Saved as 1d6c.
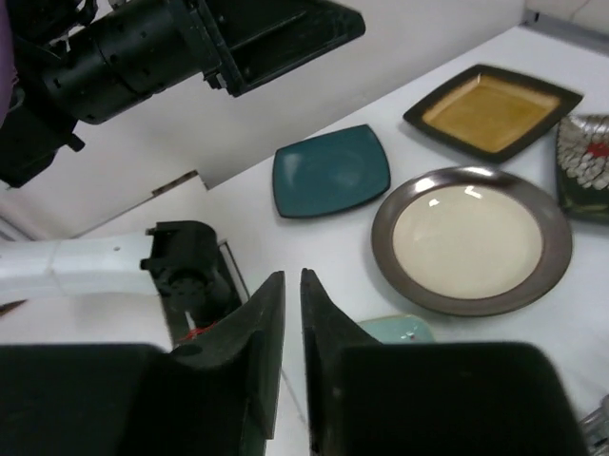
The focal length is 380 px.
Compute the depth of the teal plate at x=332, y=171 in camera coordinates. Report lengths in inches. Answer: 23.8 inches
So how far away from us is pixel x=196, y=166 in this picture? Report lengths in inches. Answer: 28.1 inches
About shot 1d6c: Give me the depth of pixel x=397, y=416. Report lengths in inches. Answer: 1.4 inches
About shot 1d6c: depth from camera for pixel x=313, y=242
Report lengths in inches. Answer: 21.4 inches
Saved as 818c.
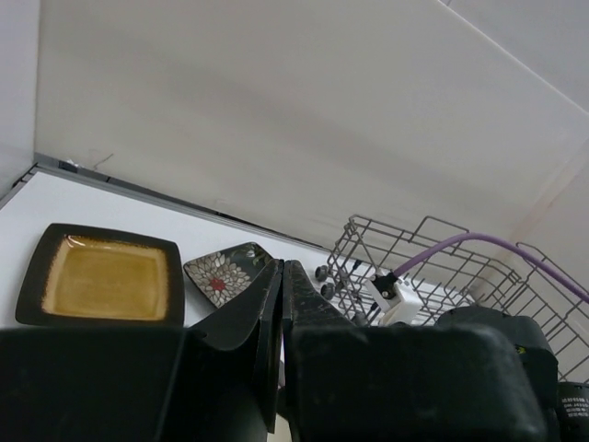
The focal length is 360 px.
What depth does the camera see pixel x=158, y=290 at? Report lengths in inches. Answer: 21.4 inches
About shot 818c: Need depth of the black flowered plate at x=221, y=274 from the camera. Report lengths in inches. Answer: 24.9 inches
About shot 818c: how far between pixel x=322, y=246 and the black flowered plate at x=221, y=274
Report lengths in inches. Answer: 13.7 inches
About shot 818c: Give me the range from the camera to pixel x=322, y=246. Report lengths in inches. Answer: 36.1 inches
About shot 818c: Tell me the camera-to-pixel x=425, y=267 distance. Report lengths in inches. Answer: 39.7 inches
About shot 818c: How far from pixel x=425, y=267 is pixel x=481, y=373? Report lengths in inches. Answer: 40.9 inches
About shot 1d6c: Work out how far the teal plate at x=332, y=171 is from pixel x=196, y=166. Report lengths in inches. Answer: 10.8 inches
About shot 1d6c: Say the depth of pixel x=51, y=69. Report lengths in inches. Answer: 9.8 inches
